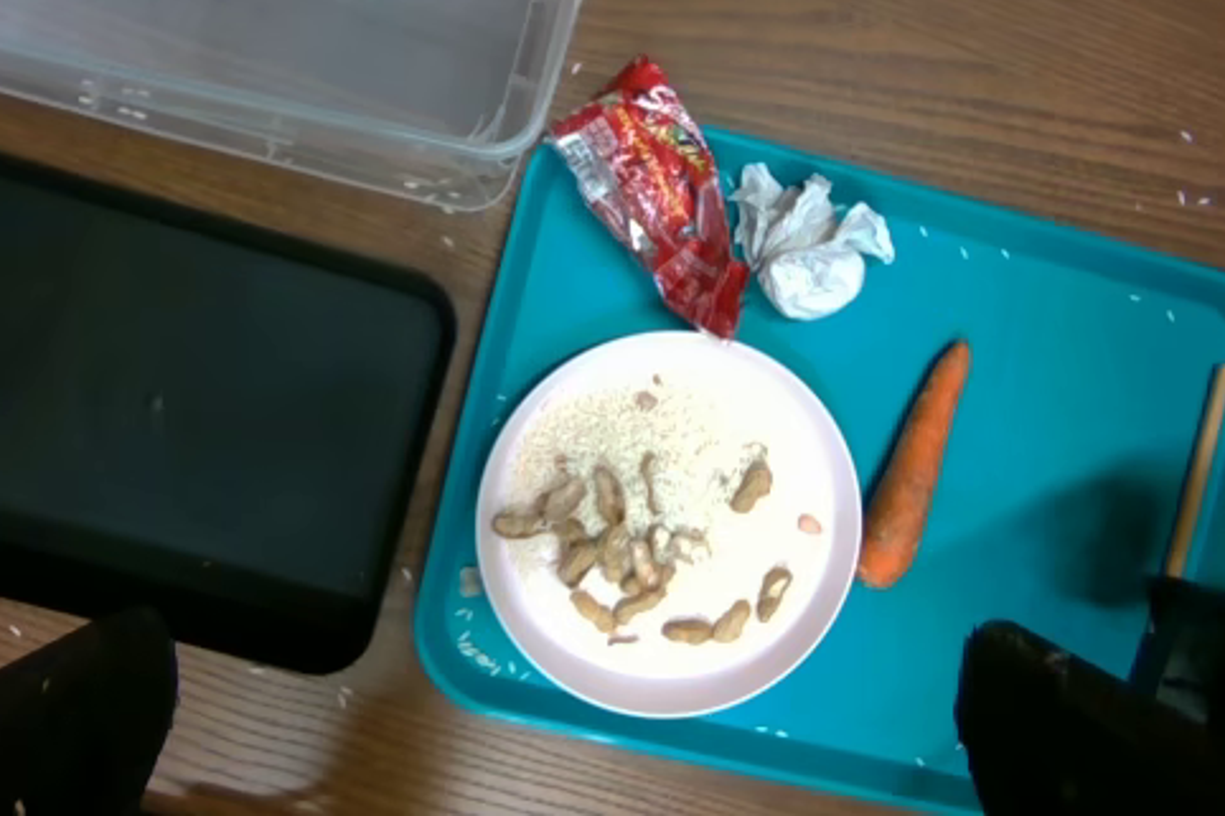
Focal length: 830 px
What vertical direction in the picture is the black tray at [105, 374] from the tissue, up or down?
1) down 2) up
1
Pick the teal tray at [1101, 324] as your reference: is the black tray at [105, 374] to the left or to the right in the frame?
1) right 2) left
2
With respect to the teal tray at [1101, 324], is the tissue on the right or the left as seen in the photo?
1) right 2) left
2
With fingers that open to 9.3 in, is the plate at [636, 687] narrow enough for the gripper to close around it?
1) No 2) Yes
2
What displacement of the red wrapper at [631, 146], in camera-frame left/right, up/down and forward/back, would make it coincide with the black tray at [105, 374]?
1) right: 10 in, then down: 4 in, then forward: 0 in 2) left: 10 in, then up: 4 in, then forward: 0 in 3) right: 10 in, then up: 4 in, then forward: 0 in 4) left: 10 in, then down: 4 in, then forward: 0 in
4
